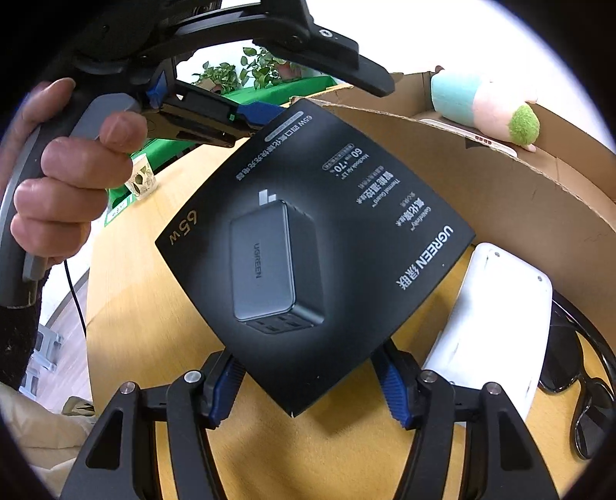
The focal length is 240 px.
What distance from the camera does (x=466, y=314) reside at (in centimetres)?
10.7

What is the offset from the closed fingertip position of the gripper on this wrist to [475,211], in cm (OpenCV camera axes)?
(13.5, -8.1, 2.7)

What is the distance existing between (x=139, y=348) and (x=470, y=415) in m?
0.242

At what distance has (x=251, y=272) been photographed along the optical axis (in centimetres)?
7.6

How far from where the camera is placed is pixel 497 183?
0.404ft

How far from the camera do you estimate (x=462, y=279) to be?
0.146 metres

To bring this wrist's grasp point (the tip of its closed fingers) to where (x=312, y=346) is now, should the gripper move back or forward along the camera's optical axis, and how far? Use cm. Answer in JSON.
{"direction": "back", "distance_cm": 4.7}

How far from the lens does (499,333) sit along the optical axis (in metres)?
0.093

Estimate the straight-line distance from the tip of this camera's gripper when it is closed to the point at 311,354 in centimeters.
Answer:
4.8

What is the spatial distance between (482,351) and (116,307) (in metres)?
0.342

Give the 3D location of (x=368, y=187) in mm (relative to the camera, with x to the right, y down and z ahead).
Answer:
(23, -30, 87)

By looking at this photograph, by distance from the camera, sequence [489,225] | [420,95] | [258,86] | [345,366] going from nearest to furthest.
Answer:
[345,366] < [489,225] < [420,95] < [258,86]

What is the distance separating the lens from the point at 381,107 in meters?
0.285

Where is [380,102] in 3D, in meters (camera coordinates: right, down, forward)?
(0.105, -0.242, 0.278)

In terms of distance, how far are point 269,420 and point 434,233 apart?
131mm

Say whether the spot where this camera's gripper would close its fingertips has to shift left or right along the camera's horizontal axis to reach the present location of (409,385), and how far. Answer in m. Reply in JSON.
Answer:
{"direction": "right", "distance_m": 0.034}

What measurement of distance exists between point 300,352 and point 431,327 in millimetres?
94

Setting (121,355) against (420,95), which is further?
(420,95)

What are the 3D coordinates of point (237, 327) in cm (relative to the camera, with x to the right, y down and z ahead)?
(-2.8, 2.3, 8.6)

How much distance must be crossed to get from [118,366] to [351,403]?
0.214 m

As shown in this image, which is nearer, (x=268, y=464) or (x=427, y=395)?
(x=427, y=395)

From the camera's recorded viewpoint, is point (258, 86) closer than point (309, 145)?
No

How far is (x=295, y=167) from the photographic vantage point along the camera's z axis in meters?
0.092

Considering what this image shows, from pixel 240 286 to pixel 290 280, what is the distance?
0.058ft

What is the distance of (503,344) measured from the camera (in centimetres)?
8.9

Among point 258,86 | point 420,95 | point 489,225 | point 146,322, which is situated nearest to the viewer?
point 489,225

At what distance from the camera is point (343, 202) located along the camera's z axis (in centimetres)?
8.7
